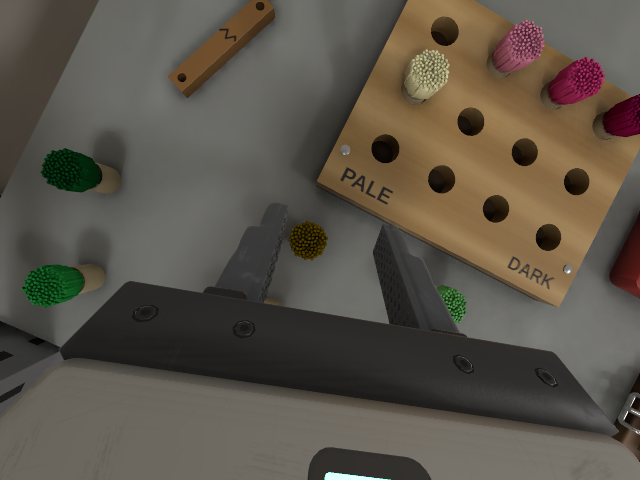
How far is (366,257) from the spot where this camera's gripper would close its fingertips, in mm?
96

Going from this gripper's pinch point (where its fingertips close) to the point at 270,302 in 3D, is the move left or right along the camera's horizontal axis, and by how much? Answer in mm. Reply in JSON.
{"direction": "left", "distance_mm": 47}

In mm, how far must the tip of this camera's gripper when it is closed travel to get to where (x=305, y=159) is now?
104

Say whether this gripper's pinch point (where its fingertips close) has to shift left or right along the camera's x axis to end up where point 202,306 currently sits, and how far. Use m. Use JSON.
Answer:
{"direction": "left", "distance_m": 0.034}

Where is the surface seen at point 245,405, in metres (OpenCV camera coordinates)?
(-0.012, 0.028, 0.045)

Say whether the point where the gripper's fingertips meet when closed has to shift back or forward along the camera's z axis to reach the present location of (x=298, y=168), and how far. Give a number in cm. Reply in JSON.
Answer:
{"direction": "forward", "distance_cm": 8.0}

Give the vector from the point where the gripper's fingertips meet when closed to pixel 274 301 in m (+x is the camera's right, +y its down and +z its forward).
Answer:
(-0.045, 0.057, 0.072)

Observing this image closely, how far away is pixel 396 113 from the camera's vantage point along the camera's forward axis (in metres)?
0.212

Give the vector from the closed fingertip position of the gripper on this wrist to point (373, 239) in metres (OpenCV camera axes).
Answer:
(0.041, 0.006, 0.086)

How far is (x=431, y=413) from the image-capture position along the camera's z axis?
50mm

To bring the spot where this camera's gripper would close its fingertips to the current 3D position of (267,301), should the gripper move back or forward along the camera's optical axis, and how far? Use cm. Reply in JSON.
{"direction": "forward", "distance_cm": 6.8}

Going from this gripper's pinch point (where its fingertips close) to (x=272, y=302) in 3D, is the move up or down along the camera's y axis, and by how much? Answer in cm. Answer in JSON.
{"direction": "down", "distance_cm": 5.7}

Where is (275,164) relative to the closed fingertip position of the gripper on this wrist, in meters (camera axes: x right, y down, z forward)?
(-0.045, -0.059, 0.078)

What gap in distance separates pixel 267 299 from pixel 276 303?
0.033 feet

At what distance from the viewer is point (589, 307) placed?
0.835ft

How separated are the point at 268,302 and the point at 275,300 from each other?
12mm

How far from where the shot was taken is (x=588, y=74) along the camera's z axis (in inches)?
7.53

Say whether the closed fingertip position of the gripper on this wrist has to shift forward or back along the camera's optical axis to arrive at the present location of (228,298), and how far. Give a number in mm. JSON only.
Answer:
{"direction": "back", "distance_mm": 88}

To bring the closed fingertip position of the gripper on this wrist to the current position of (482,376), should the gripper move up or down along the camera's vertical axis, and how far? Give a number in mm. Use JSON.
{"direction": "down", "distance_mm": 36}
